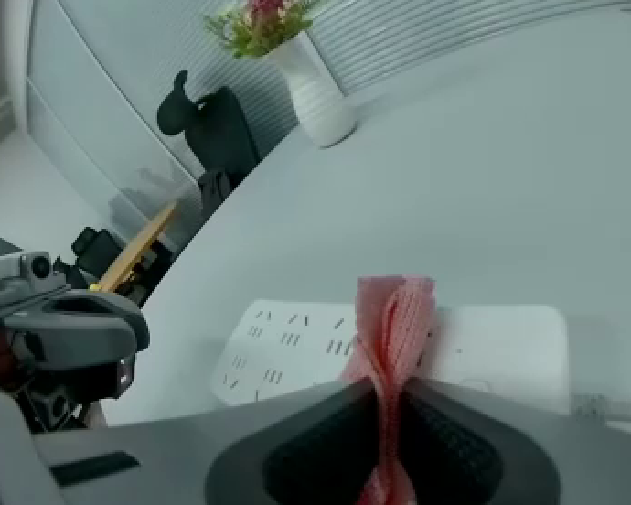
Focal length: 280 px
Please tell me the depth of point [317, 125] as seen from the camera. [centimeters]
Maybe 49.0 cm.
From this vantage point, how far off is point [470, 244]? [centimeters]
Close to 16.7 cm.
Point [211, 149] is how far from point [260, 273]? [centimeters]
It's about 99.3 cm.
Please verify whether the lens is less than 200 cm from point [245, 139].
Yes
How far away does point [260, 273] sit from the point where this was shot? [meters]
Approximately 0.338 m.
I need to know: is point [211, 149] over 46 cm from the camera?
Yes
